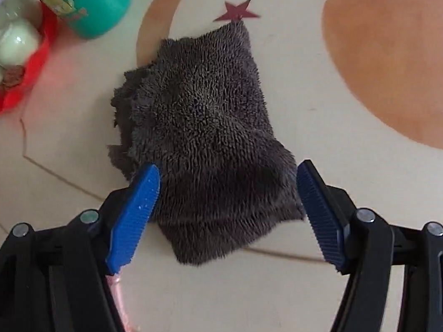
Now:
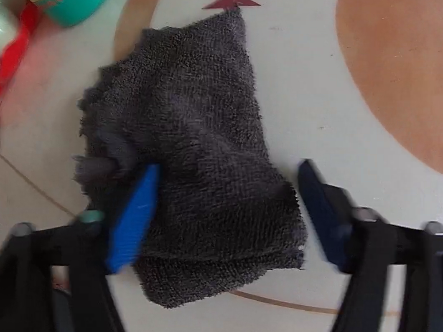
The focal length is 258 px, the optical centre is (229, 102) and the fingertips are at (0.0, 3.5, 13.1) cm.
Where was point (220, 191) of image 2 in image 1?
[236, 157]
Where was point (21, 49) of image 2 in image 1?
[43, 58]
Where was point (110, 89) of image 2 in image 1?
[141, 87]
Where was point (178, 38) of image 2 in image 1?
[196, 46]
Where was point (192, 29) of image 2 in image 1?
[207, 38]
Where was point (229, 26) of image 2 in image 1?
[236, 34]
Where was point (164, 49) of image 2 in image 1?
[184, 55]
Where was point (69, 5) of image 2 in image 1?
[92, 19]
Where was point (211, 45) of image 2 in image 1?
[223, 49]
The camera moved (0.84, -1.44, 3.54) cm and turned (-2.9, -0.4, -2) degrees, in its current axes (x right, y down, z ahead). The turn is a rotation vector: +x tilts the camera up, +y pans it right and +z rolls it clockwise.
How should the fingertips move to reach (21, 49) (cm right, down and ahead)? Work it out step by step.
Match in image 1: (43, 58)
Lens distortion: too large to triangulate
Estimated depth ≈ 20.7 cm
Right of the camera ≈ -22.7 cm
Down from the camera ≈ -5.8 cm
Offset = (right, down, depth) - fingertips = (-22.7, -5.8, 20.7) - (0.0, 3.5, 13.1) = (-22.7, -9.3, 7.6) cm
Would the fingertips close on that exact spot? no
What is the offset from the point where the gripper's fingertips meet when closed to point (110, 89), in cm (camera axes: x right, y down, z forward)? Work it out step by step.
Match in image 1: (141, 87)
Lens distortion: too large to triangulate
Estimated depth ≈ 13.6 cm
Right of the camera ≈ -6.9 cm
Down from the camera ≈ -0.7 cm
Offset = (right, down, depth) - fingertips = (-6.9, -0.7, 13.6) - (0.0, 3.5, 13.1) = (-6.9, -4.2, 0.5) cm
Would the fingertips close on that exact spot? no
